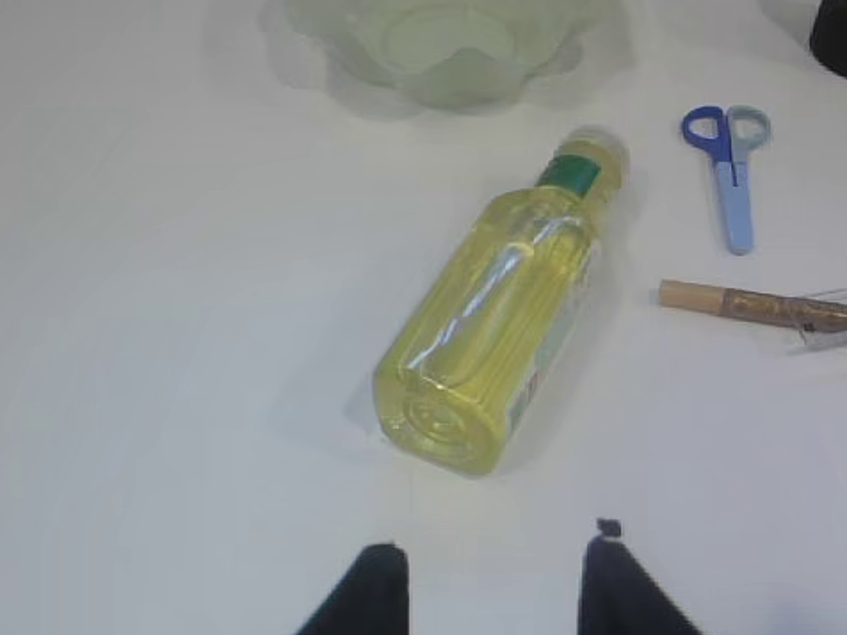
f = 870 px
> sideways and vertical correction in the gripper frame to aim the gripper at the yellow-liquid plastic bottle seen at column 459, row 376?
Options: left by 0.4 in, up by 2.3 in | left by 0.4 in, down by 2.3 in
left by 0.4 in, down by 2.3 in
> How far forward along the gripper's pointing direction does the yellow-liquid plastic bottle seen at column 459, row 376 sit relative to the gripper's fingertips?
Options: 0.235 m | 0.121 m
0.235 m
